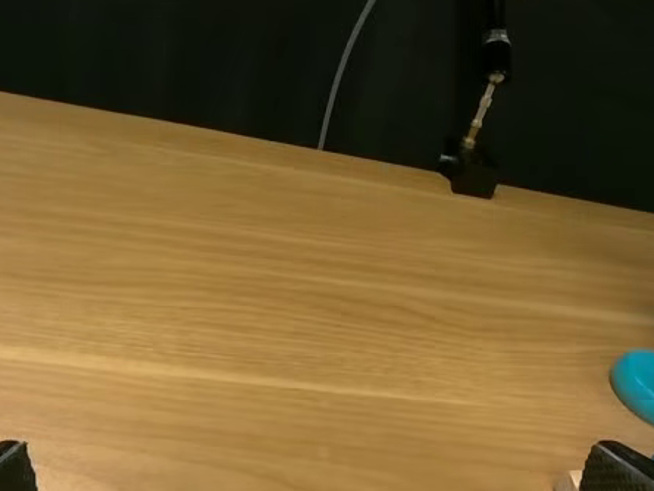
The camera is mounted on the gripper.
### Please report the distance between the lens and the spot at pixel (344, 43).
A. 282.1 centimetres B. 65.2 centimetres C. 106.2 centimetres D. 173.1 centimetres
B

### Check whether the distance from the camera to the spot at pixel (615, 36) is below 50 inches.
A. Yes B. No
A

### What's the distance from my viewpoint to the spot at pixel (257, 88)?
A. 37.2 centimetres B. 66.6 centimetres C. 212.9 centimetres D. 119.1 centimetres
B

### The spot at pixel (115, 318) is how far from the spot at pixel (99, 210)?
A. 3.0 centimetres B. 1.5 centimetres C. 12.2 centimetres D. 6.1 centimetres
C

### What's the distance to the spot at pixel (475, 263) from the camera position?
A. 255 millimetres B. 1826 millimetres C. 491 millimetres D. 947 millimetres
C

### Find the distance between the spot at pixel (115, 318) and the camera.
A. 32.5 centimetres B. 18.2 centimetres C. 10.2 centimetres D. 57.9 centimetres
A

